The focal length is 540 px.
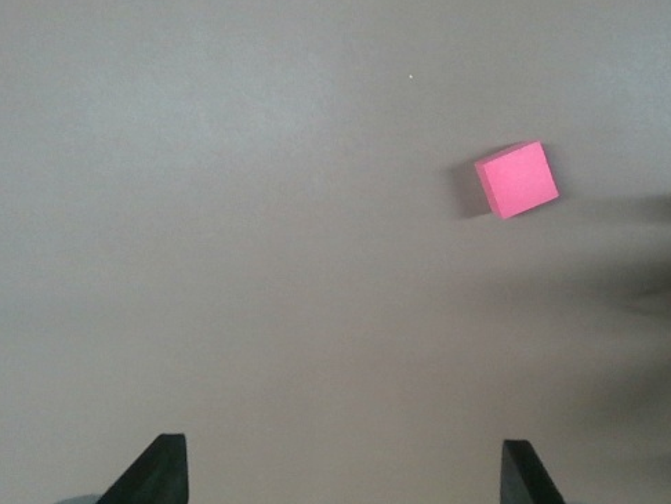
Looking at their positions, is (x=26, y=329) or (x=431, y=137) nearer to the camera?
(x=431, y=137)

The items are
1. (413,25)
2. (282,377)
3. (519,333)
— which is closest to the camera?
(413,25)

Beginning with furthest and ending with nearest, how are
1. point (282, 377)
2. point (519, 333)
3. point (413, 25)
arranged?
point (282, 377) > point (519, 333) > point (413, 25)

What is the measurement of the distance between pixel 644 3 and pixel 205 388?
649mm

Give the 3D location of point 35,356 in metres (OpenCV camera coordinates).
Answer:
(-0.369, 0.130, 0.684)

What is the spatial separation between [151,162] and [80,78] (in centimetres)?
11.5

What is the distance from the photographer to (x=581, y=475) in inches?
24.80

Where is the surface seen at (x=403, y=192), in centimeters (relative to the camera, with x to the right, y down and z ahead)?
(7.6, -6.5, 59.1)

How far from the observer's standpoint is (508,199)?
1.711 ft

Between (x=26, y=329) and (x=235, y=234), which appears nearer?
(x=235, y=234)

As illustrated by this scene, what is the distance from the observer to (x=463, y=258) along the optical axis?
59.7cm

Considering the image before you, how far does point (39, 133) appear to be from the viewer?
0.627 m

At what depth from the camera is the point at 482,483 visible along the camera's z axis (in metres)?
0.647

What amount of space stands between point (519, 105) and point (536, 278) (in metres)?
0.191

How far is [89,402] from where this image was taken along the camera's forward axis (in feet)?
2.260

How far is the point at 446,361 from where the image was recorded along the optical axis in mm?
622

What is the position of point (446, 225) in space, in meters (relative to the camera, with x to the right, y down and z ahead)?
(0.125, -0.029, 0.592)

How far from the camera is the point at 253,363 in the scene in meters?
0.652

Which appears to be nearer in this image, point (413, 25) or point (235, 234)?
point (413, 25)

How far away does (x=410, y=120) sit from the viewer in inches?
22.63

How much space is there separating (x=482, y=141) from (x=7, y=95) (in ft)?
1.725

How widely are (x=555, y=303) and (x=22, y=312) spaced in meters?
0.635

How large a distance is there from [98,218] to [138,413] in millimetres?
246
